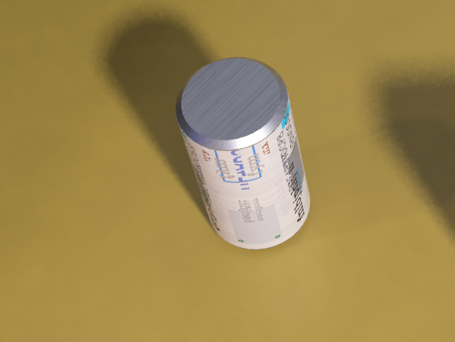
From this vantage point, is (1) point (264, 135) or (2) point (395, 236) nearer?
(1) point (264, 135)

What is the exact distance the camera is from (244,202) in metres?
0.890

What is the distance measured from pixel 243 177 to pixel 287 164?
31 mm

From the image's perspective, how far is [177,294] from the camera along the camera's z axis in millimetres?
934

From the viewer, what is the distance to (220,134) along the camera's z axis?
84.5 centimetres

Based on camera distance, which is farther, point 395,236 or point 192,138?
point 395,236

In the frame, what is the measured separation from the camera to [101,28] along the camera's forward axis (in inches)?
41.81

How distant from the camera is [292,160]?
0.886 m

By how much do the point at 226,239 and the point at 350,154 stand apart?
102 millimetres

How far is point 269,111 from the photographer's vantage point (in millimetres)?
848

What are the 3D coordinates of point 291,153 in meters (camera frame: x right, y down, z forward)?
(0.038, -0.010, 0.880)

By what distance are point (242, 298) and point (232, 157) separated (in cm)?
11.5

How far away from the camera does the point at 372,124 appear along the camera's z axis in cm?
98.0

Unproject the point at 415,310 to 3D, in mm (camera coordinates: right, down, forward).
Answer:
(114, 84, 901)

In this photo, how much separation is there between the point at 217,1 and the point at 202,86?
0.206 m

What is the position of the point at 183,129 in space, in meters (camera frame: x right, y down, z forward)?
(-0.025, -0.024, 0.855)

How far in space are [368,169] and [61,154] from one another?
20.9 centimetres

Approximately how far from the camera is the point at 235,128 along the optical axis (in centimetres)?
84.5

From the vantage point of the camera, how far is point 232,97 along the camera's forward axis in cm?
85.8

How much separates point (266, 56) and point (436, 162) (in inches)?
5.79
